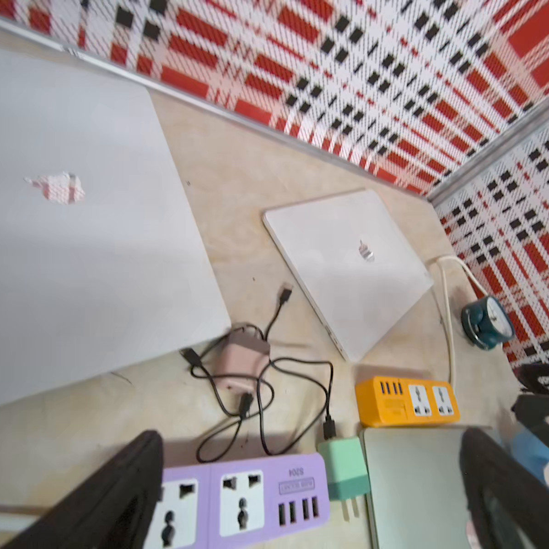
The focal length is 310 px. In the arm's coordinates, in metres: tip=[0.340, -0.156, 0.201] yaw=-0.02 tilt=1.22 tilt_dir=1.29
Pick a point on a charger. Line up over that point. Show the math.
Charger: pixel (342, 470)
Spot straight below the gripper: (159, 493)
Offset right in the picture ≈ 0.153 m
Offset up in the picture ≈ 0.023 m
Picture right, in the arm's axes = (cos(yaw), sin(yaw)) = (cos(-0.02), sin(-0.02)) = (1.000, -0.020)
Picture up, in the arm's axes = (-sin(yaw), cos(yaw)) = (0.020, 1.000)
Move = offset right × picture right + offset up × picture up = 0.153 × (1.000, -0.020) + 0.023 × (0.020, 1.000) = (0.153, 0.020) m
Target = tip + move = (0.340, -0.156) + (0.153, 0.020) = (0.493, -0.136) m
Length of the move = √(0.153² + 0.020²) = 0.154 m
Lined up to begin with (within 0.02 m)? 0.154 ≥ 0.02, so no
